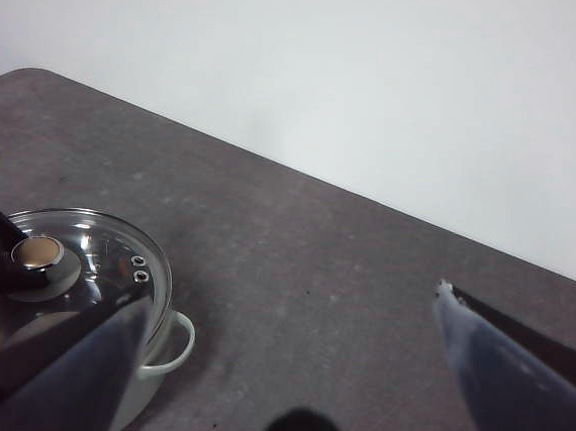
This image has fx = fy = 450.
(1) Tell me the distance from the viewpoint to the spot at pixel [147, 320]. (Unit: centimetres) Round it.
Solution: 12
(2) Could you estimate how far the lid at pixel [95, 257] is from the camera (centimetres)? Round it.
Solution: 51
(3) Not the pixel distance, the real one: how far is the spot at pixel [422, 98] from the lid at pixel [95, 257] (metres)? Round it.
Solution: 0.55
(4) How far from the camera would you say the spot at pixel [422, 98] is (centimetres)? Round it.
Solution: 74
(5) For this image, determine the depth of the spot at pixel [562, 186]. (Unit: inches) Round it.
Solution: 29
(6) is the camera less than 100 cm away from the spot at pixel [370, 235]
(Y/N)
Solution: Y
